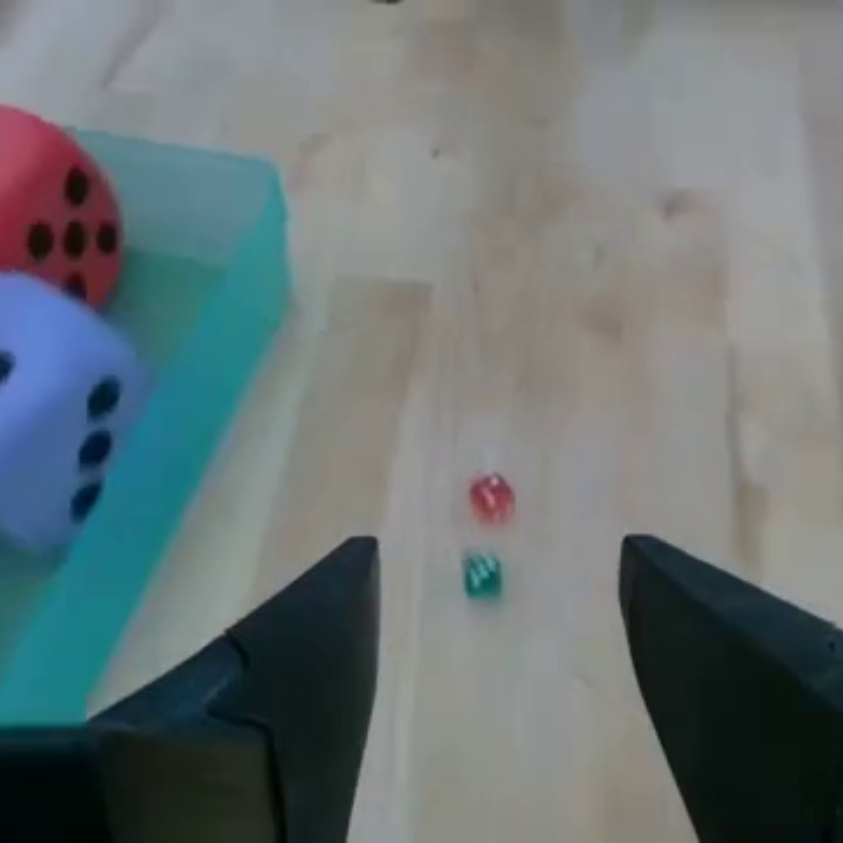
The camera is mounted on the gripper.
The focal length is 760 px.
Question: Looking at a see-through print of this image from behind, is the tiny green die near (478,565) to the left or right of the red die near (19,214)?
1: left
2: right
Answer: 1: left

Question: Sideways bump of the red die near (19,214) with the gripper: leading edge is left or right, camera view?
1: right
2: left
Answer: 2: left

